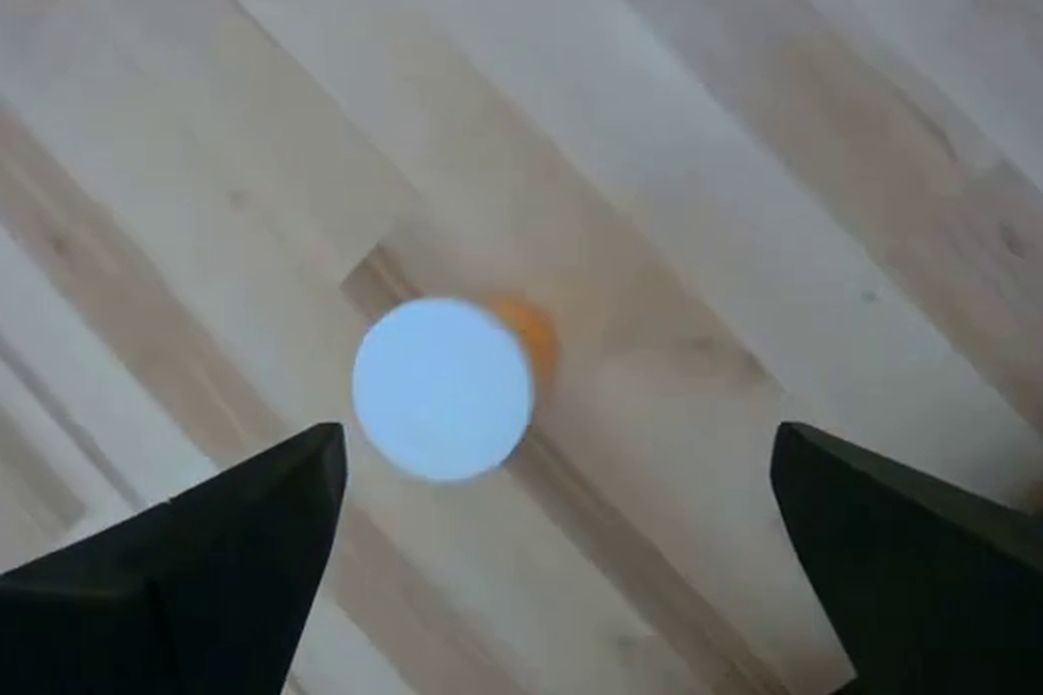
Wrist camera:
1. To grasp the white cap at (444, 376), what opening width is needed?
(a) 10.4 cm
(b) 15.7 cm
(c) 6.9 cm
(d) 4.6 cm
(d) 4.6 cm
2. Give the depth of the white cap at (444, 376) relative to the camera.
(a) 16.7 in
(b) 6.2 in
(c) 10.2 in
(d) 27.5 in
(b) 6.2 in
